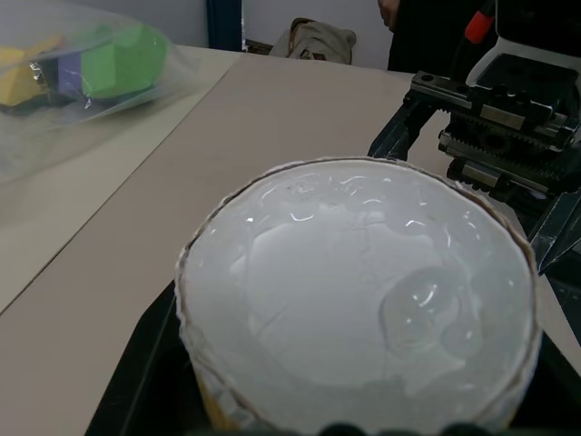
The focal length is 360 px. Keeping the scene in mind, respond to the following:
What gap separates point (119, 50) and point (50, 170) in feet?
0.496

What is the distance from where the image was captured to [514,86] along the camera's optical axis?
0.510ft

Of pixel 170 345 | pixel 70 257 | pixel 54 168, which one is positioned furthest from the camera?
pixel 54 168

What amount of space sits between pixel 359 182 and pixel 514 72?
0.135 m

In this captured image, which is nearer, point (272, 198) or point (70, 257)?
point (272, 198)

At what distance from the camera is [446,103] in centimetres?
16.9

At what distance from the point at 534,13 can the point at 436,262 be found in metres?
0.147

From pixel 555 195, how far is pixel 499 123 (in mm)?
39

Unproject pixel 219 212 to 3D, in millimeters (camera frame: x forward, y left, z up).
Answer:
(72, 14, 1)

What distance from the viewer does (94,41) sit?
402mm

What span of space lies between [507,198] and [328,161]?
0.127 metres

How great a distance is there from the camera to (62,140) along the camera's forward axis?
38.5 centimetres

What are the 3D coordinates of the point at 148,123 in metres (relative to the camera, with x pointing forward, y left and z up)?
(0.430, 0.171, 0.115)

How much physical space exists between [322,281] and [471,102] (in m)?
0.138

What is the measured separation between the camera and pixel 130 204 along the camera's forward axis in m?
0.319

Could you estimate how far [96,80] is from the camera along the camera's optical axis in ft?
1.244

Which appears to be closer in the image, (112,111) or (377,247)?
(377,247)

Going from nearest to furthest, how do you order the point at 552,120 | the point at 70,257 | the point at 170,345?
the point at 170,345
the point at 552,120
the point at 70,257

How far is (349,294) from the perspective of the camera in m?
0.064

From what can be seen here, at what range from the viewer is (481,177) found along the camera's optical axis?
0.180 metres

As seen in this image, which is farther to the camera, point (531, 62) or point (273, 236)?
point (531, 62)

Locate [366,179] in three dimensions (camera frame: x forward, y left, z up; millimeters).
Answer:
(75, -16, 8)

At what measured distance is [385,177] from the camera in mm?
74
